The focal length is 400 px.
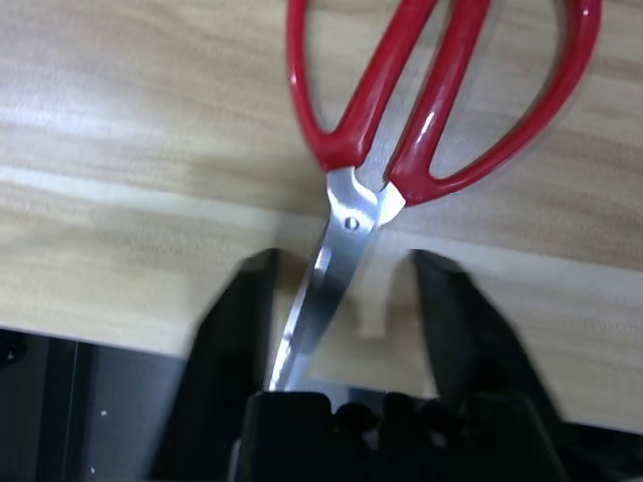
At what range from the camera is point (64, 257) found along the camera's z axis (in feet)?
0.41

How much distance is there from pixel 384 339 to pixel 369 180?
50 millimetres

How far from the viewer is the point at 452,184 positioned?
117mm

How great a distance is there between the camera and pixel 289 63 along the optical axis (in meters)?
0.11

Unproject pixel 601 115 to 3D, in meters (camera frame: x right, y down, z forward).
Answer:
(0.084, -0.036, 0.117)

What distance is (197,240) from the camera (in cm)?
12.3

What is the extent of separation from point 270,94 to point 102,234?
2.66 inches

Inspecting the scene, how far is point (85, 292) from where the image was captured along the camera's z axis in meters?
0.12

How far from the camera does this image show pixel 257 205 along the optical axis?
122 millimetres

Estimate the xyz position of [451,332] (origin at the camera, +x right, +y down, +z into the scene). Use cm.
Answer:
(3.0, 2.1, 8.9)

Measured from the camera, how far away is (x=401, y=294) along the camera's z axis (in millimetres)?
123

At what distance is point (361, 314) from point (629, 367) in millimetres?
86

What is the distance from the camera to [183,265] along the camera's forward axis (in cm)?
12.3

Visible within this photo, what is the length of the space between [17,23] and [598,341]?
202 millimetres

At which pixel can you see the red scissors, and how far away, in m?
(422, 130), 0.114 m
